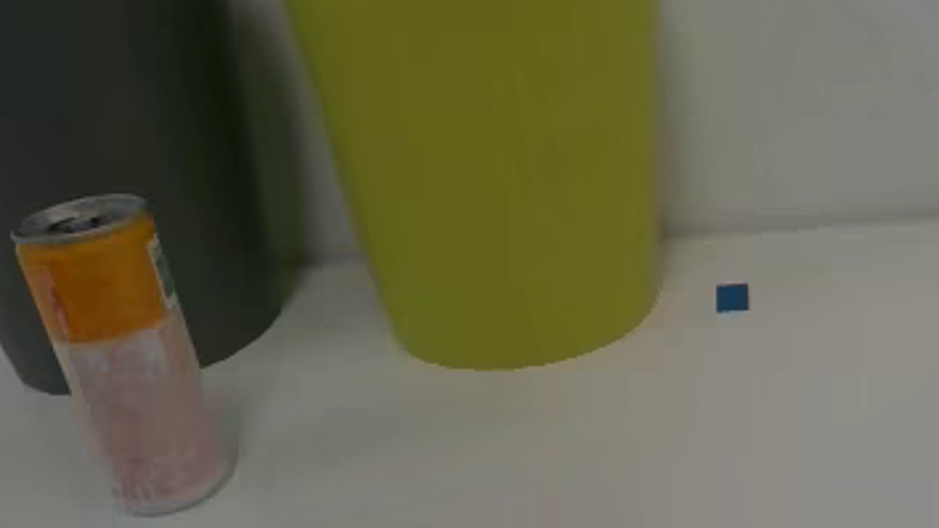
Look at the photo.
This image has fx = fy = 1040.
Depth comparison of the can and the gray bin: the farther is the gray bin.
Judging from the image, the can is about 13.8cm long.
